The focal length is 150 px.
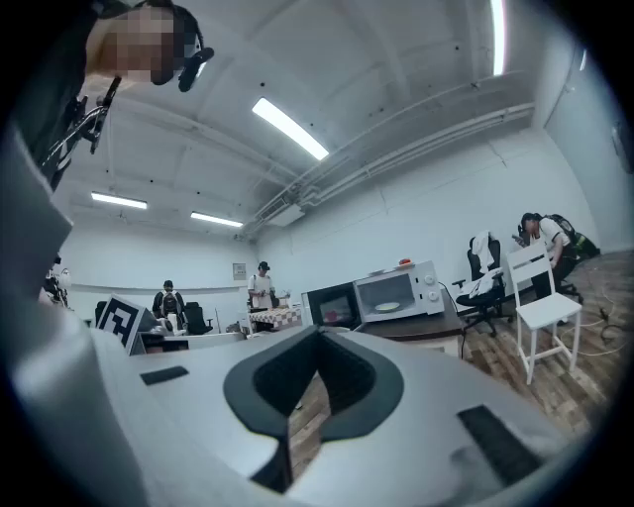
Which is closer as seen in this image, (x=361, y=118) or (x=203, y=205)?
(x=361, y=118)

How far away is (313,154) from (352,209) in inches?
57.42

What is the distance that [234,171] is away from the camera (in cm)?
263.3

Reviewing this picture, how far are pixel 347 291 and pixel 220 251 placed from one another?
471.8 centimetres

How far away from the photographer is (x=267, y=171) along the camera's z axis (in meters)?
2.66

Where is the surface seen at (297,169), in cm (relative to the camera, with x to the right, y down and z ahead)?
(-44.4, -179.2, 300.4)

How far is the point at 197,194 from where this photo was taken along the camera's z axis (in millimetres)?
2814

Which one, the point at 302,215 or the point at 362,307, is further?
the point at 302,215

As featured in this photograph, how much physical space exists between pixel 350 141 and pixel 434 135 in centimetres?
137.3

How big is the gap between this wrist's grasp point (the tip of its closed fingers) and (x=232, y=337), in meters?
0.17

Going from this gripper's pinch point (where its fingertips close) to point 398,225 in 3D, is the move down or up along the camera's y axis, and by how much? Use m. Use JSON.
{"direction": "up", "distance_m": 0.531}

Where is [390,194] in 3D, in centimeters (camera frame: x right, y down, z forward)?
(138.3, -109.3, 258.2)

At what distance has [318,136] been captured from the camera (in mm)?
2267

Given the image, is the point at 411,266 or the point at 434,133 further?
the point at 434,133

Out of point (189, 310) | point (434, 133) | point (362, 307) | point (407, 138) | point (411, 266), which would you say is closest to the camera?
point (411, 266)

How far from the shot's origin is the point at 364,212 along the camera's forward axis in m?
2.90

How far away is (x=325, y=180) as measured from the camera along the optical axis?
3.10 meters

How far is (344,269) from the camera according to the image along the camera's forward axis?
3.06m

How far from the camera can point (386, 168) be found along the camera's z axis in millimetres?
2331

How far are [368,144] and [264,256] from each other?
4.34m

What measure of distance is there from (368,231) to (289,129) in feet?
7.08

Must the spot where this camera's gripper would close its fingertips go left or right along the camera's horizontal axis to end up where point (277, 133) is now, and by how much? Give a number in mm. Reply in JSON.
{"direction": "left", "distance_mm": 685}

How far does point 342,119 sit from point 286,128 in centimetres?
135.5

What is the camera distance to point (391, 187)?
2567mm

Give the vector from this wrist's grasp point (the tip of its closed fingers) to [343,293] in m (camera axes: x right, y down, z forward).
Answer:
(0.130, 0.151, 0.605)

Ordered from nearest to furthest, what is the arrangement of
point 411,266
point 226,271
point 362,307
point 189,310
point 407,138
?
1. point 411,266
2. point 362,307
3. point 407,138
4. point 189,310
5. point 226,271

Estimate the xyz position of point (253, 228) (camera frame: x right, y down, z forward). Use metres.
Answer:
(-1.935, -0.707, 4.220)
